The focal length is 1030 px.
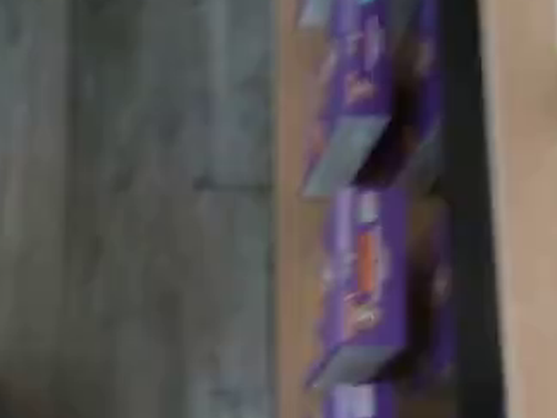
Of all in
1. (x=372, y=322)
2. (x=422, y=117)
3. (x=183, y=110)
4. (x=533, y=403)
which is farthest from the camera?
(x=183, y=110)

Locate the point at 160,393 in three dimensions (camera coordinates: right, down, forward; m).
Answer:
(-0.120, 0.187, 1.050)

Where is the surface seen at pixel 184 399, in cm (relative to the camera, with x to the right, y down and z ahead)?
(-9.6, 19.5, 105.1)

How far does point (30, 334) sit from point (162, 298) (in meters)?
0.139

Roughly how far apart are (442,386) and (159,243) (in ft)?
1.222

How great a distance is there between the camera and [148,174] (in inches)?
44.67

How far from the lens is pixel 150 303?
3.553 ft

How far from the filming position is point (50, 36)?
118.1cm

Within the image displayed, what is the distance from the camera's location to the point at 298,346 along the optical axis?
101.0cm

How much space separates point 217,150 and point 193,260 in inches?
5.20

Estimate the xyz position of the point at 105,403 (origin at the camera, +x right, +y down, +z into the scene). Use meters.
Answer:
(-0.174, 0.196, 1.039)

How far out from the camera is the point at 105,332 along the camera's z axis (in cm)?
106.5

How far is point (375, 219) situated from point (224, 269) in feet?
0.956

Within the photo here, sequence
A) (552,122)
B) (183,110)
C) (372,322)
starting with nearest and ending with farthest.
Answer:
(552,122), (372,322), (183,110)

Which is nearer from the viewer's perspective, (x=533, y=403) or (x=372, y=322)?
(x=533, y=403)

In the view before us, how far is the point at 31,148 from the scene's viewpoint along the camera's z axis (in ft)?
3.703

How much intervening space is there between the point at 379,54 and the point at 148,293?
0.361 metres

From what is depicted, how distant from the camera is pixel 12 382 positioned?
1.036 m

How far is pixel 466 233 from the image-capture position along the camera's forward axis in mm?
423

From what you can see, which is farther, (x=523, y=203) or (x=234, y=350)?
(x=234, y=350)

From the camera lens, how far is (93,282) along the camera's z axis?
108.3cm

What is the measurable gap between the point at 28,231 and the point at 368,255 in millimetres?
420
